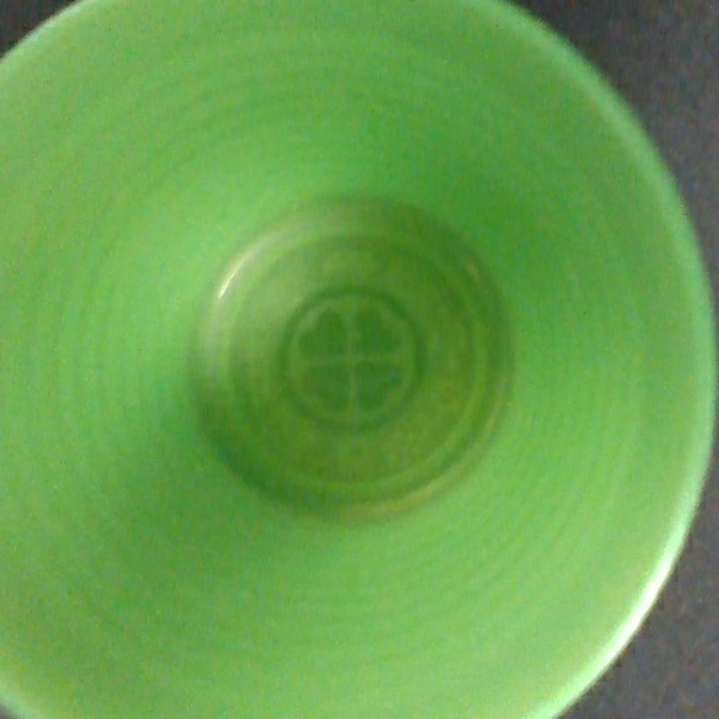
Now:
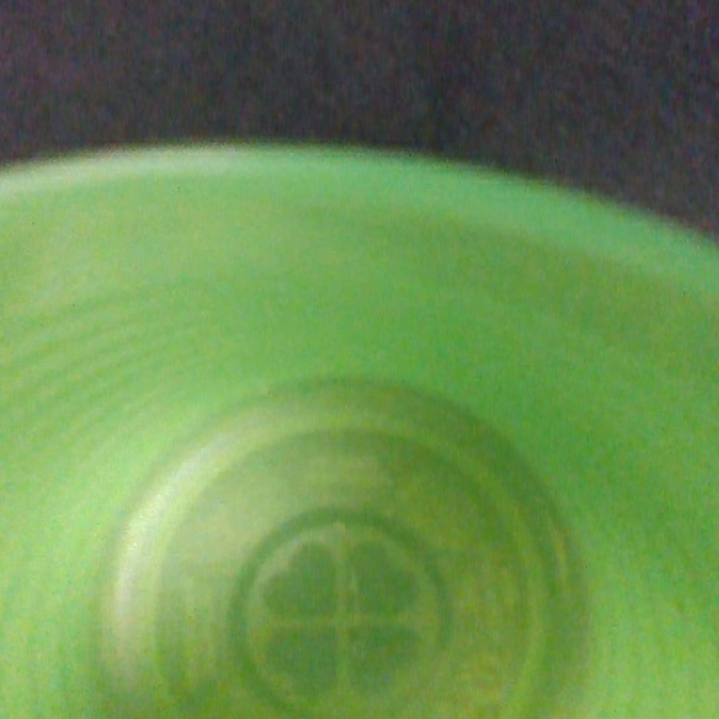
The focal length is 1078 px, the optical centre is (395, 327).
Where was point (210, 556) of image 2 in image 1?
[263, 319]
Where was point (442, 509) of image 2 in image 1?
[416, 287]
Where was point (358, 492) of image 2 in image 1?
[361, 276]
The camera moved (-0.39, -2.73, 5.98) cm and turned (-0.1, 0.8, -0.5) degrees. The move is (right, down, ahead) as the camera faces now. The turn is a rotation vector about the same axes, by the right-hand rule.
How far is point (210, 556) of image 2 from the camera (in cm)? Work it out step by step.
Match in image 1: (263, 319)
Lens distortion: small
Without the rotation = (263, 319) rotated by (0.1, -0.8, 0.5) degrees = (248, 316)
Shift in y = 316 − 556 = -240 px
Pixels from centre = 316 − 327 = -11 px
Depth = (focal length × move down − pixels from centre × move ahead) ÷ shift = (1078 × (-2.73) − (-11) × 5.98) ÷ (-240) = (-2942.94 − (-65.78)) ÷ (-240) = -2877.16 ÷ (-240) = 12.0 cm
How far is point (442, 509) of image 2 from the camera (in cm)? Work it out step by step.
Match in image 1: (416, 287)
Lens distortion: small
Without the rotation = (416, 287) rotated by (0.1, -0.8, 0.5) degrees = (401, 285)
Shift in y = 285 − 509 = -224 px
Pixels from centre = 285 − 327 = -42 px
Depth = (focal length × move down − pixels from centre × move ahead) ÷ shift = (1078 × (-2.73) − (-42) × 5.98) ÷ (-224) = (-2942.94 − (-251.16)) ÷ (-224) = -2691.78 ÷ (-224) = 12.0 cm
